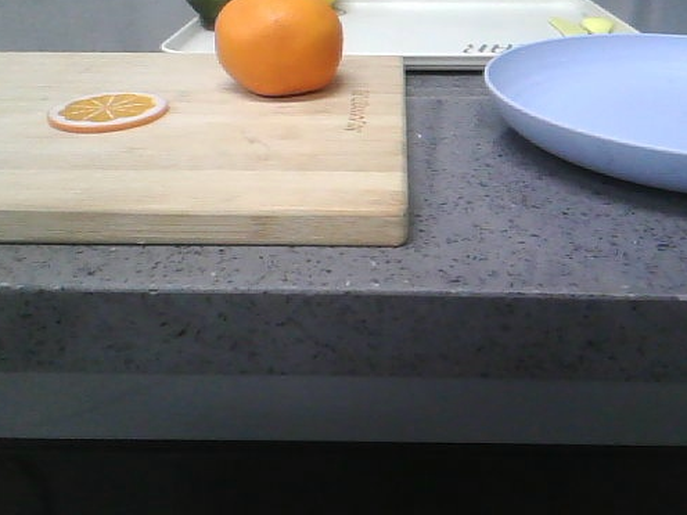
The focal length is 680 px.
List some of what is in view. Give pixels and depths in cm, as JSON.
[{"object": "orange mandarin fruit", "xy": [266, 42], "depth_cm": 36.7}]
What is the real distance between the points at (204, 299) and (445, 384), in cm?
10.7
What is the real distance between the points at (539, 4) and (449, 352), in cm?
55.5
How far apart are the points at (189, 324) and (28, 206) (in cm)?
8.2
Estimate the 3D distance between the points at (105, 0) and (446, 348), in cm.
75.7
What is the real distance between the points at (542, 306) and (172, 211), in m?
0.145
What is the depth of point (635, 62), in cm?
47.2
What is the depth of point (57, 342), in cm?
25.5
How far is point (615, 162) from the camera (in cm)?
29.5
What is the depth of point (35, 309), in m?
0.250
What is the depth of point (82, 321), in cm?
25.2
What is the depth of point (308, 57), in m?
0.374
